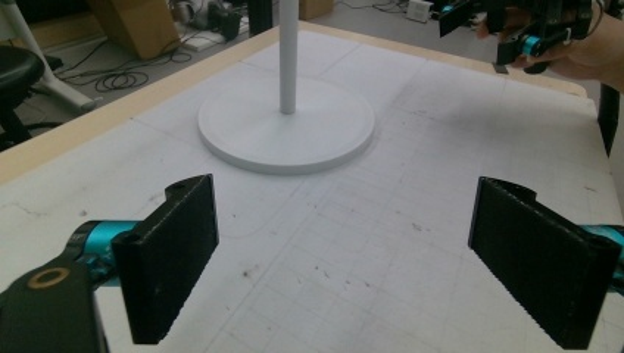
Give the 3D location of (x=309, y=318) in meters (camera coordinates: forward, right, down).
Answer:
(0.212, -0.002, 0.094)

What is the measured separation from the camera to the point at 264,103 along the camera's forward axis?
0.396m

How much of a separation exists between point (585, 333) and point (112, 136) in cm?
40.5

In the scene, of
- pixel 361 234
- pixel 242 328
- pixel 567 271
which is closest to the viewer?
pixel 567 271

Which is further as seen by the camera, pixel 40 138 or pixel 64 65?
pixel 64 65

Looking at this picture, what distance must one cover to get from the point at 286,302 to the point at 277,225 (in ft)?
0.223

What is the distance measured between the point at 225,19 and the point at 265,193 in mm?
2168

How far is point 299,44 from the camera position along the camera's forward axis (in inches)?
22.83

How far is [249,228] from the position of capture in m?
0.265

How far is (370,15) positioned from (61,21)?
2.321m

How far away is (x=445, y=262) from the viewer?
0.249 m

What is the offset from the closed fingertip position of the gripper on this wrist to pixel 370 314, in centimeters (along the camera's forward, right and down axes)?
(10.3, 3.0, 8.6)

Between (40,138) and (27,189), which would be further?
(40,138)

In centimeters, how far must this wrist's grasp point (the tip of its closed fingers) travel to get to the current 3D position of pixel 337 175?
20.6

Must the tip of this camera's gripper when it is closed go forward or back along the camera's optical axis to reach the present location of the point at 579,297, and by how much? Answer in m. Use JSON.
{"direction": "back", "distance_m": 0.051}

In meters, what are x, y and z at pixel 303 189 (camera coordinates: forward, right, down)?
(0.303, -0.008, 0.012)

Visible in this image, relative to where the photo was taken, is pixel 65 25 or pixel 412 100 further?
pixel 65 25

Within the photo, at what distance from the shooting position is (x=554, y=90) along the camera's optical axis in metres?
0.492

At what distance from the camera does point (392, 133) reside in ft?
1.245

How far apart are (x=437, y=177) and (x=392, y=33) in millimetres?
2520

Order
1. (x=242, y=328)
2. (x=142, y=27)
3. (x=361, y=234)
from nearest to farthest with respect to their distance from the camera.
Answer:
(x=242, y=328) < (x=361, y=234) < (x=142, y=27)

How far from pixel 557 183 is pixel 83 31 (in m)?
2.734

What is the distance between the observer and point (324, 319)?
8.34 inches

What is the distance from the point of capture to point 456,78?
0.503 metres

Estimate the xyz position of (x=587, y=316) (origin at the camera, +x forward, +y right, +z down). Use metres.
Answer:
(0.063, 0.055, 0.028)

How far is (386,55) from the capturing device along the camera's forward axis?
0.561 meters

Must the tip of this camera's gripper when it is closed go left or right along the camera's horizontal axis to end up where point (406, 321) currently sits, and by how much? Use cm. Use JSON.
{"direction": "right", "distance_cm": 5.4}
